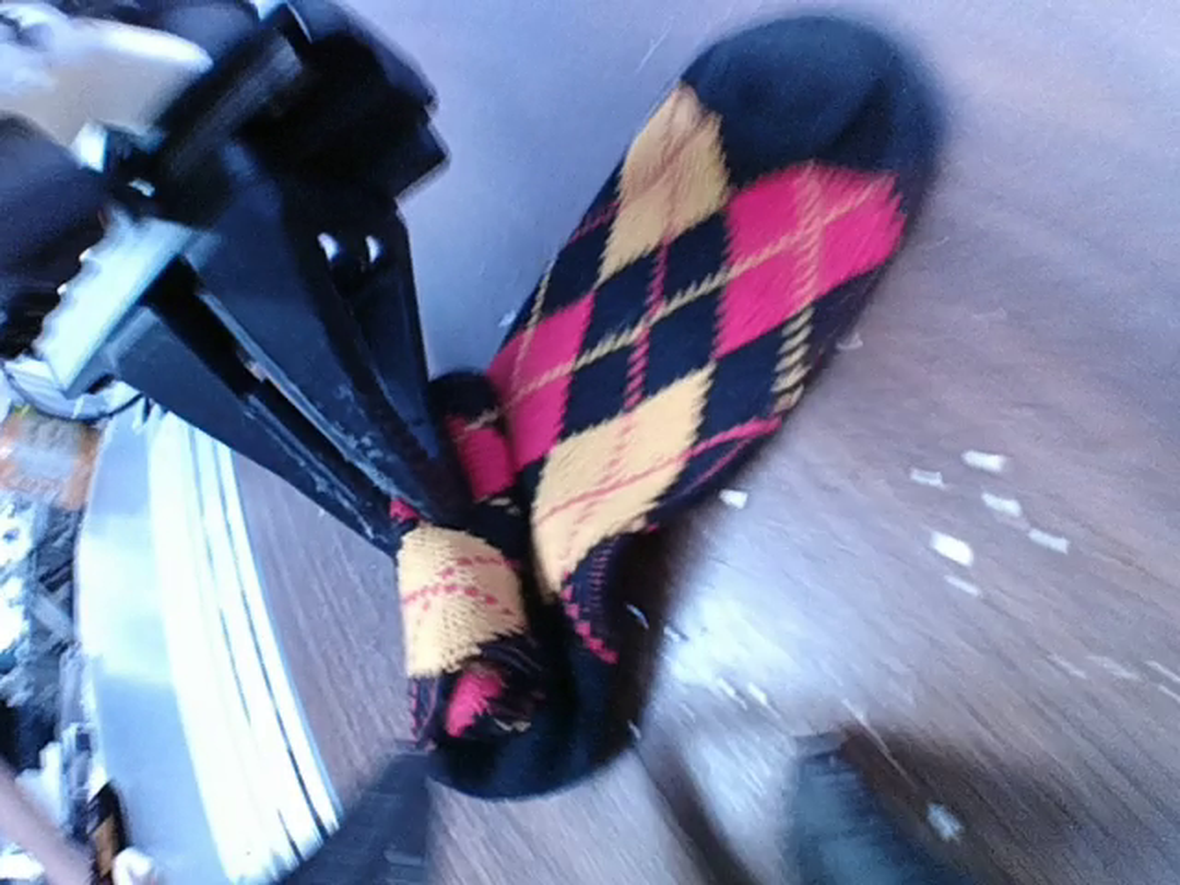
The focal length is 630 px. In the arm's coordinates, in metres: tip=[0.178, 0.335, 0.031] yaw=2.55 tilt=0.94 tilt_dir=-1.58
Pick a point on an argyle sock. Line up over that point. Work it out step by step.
Argyle sock: pixel (731, 249)
Where the gripper would land: (678, 752)
Error right in the image: about 0.022 m
Error up in the image: about 0.098 m
Image right, in the arm's axes = (cos(yaw), sin(yaw)) = (cos(2.55), sin(2.55)) = (-0.830, 0.558)
Image up, in the arm's axes = (-sin(yaw), cos(yaw)) = (-0.558, -0.830)
Move = error right * image right + error up * image up = 0.022 * (-0.830, 0.558) + 0.098 * (-0.558, -0.830) = (-0.073, -0.069) m
Goal = tip + move = (0.178, 0.335) + (-0.073, -0.069) = (0.105, 0.266) m
Length of the move = sqrt((-0.073)^2 + (-0.069)^2) = 0.100 m
Lined up before the move (within 0.02 m)? 0.100 >= 0.02, so no
